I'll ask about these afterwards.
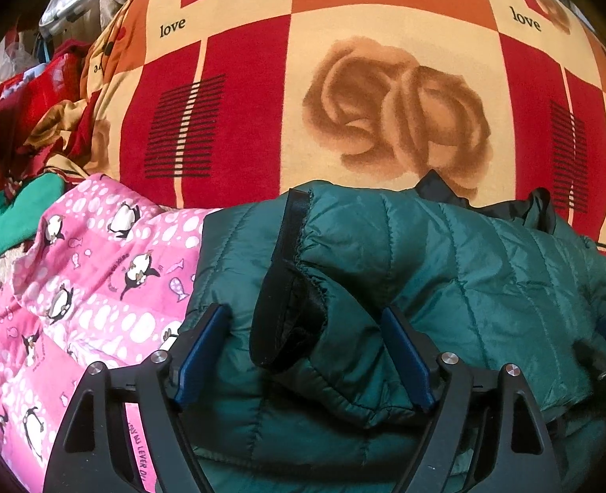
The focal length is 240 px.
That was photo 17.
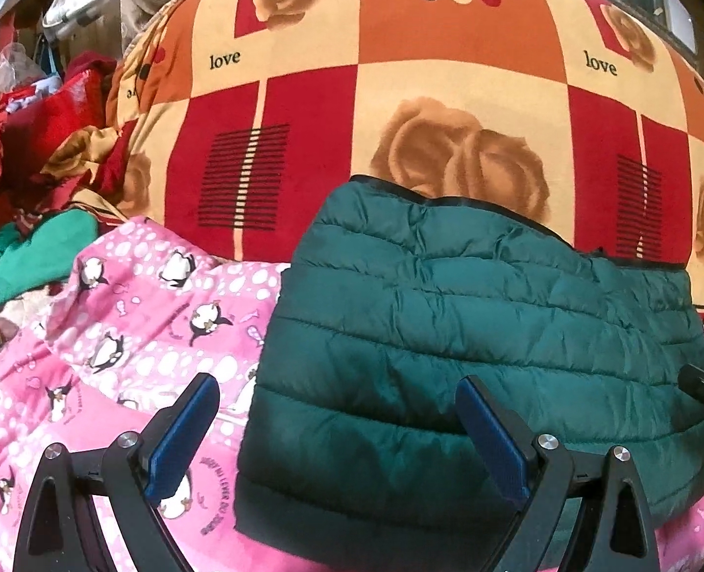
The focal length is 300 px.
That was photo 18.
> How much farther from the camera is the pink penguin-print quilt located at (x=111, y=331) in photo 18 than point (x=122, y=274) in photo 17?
4.6 centimetres
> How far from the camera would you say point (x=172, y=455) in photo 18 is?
approximately 6.6 centimetres
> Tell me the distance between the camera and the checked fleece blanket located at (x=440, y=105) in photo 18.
approximately 28.2 centimetres
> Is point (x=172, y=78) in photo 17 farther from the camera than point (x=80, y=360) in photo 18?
yes
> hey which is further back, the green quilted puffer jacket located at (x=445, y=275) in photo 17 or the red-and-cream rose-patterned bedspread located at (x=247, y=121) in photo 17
the red-and-cream rose-patterned bedspread
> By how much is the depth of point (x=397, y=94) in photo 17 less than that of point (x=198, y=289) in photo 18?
10.4 centimetres
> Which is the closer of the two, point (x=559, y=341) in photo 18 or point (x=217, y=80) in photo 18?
point (x=559, y=341) in photo 18
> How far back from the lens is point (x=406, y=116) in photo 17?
approximately 20.1 centimetres
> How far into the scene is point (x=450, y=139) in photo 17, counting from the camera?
approximately 19.6 centimetres
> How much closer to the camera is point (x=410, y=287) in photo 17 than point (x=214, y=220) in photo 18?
23.8 centimetres
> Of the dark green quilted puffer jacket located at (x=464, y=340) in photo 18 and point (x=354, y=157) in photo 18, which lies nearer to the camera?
the dark green quilted puffer jacket located at (x=464, y=340) in photo 18
